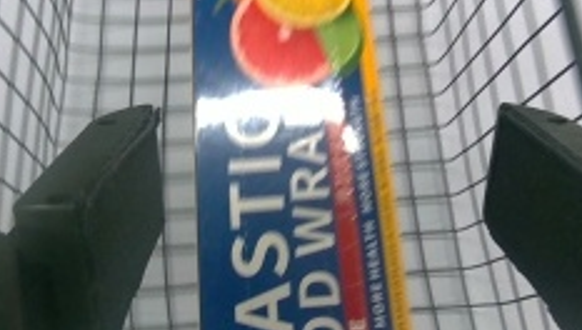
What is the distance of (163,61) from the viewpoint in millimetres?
211

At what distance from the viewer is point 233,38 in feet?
0.489

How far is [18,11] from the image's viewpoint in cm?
21.3

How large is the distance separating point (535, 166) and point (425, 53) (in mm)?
136

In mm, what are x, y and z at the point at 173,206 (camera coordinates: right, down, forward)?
(-42, 15, 193)

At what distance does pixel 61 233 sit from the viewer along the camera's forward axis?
0.236 feet

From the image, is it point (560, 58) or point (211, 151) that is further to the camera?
point (560, 58)

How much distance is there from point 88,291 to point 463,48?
0.187 m

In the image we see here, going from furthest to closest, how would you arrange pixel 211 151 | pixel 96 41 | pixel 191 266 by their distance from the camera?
pixel 96 41 → pixel 191 266 → pixel 211 151

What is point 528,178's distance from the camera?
3.65 inches

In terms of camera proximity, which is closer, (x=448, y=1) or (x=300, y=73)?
(x=300, y=73)

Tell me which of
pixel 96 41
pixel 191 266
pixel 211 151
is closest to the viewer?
pixel 211 151

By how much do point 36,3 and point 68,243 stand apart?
0.178m

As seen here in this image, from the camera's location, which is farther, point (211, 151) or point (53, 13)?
point (53, 13)

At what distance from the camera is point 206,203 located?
13.6 centimetres

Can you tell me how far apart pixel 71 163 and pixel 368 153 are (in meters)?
0.080

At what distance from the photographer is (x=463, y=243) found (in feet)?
0.643

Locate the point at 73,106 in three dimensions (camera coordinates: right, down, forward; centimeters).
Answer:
(-8.2, -2.2, 20.4)

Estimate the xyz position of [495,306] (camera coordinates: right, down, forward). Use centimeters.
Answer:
(7.2, 5.0, 19.0)

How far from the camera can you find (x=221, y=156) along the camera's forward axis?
0.140 meters

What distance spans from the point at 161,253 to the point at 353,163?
0.084 meters

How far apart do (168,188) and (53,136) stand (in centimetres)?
4.8

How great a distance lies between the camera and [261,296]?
0.130m
